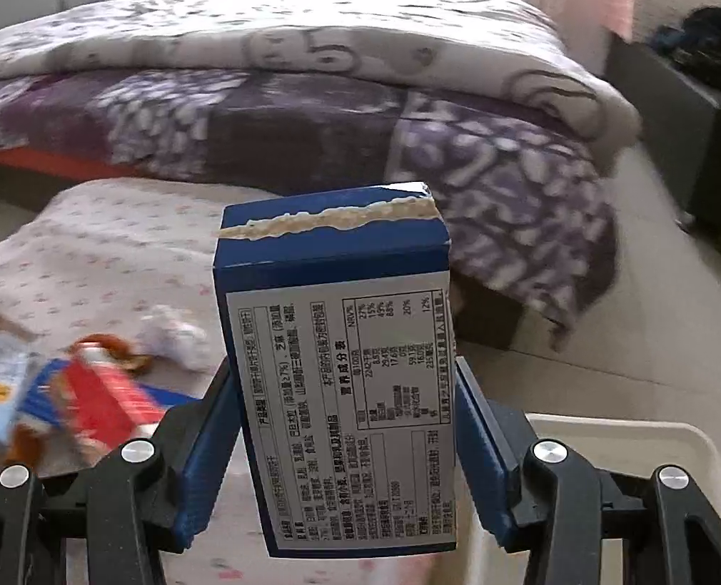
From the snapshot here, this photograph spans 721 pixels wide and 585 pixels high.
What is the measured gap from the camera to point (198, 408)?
9.2 cm

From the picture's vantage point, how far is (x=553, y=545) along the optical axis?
5.4 centimetres

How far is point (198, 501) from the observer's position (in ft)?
0.239

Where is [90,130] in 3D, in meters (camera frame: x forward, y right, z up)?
(0.642, -0.484, 0.282)

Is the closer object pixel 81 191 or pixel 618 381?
pixel 81 191

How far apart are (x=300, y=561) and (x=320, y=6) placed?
1430 mm

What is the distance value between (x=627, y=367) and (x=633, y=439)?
44.3 cm

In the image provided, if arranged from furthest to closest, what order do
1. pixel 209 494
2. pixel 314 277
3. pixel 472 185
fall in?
pixel 472 185, pixel 314 277, pixel 209 494

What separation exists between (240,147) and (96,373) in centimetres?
40.7

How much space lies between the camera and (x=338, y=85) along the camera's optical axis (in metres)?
0.586

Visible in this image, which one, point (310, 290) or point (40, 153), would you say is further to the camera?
point (40, 153)

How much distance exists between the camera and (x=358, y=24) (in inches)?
23.46

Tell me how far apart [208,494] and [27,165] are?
1.096 meters

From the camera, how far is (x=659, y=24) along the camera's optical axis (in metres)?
1.285

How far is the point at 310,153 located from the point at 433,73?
21.5 centimetres

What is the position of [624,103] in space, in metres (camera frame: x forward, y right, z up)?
(0.519, 0.394, 0.270)

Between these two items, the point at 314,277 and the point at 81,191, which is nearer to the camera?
the point at 314,277

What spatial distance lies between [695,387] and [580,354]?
25.6 centimetres

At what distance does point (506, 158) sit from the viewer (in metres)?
0.466

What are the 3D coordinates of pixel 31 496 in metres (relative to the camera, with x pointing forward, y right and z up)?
(0.055, -0.057, -0.038)

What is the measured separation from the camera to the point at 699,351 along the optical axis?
2.250ft

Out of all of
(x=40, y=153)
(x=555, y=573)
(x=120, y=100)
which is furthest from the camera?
(x=40, y=153)

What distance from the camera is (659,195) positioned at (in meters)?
1.142
